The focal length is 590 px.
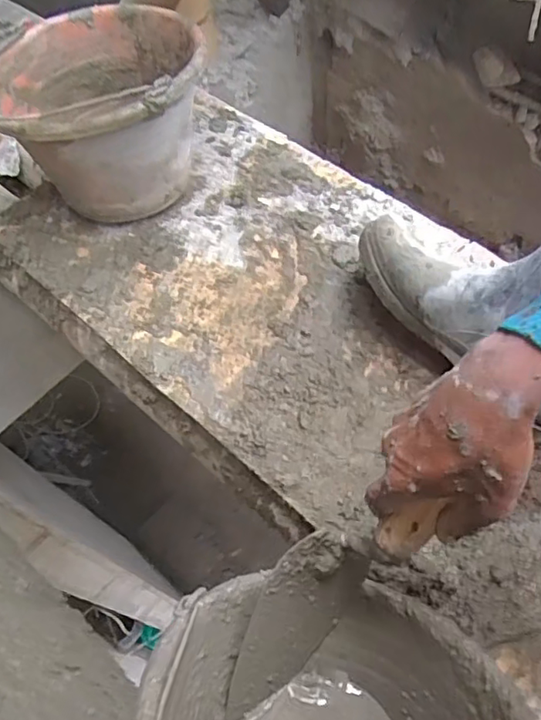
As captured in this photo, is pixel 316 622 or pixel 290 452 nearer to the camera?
pixel 316 622

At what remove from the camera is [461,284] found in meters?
0.54

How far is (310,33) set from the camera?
1.11 metres

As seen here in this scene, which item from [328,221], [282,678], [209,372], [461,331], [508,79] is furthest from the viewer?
[508,79]

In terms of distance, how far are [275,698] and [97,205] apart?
0.53 meters

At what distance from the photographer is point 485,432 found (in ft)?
1.01

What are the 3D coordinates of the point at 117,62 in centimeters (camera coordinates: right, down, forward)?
(-18.4, -35.7, 71.2)

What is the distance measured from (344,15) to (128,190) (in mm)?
628

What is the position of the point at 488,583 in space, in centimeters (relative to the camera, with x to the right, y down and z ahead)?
(18.3, 18.7, 49.8)

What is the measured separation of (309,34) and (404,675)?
1.08 m

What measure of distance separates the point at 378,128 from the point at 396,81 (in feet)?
0.36

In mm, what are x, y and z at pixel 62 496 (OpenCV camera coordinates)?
(-825, 545, 2337)

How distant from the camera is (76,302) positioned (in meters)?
0.67

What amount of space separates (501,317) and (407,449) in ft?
0.77

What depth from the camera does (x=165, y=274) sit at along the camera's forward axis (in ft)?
2.24

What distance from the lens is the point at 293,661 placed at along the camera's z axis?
463mm

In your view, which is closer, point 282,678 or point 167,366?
point 282,678

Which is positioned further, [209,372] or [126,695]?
[126,695]

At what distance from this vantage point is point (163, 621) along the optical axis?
241.2 centimetres

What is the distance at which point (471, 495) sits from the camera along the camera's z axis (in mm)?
327

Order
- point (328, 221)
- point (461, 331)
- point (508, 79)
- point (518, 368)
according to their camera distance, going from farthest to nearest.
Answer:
1. point (508, 79)
2. point (328, 221)
3. point (461, 331)
4. point (518, 368)

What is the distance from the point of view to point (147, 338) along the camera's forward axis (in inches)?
25.17

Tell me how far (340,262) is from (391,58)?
55.7 centimetres
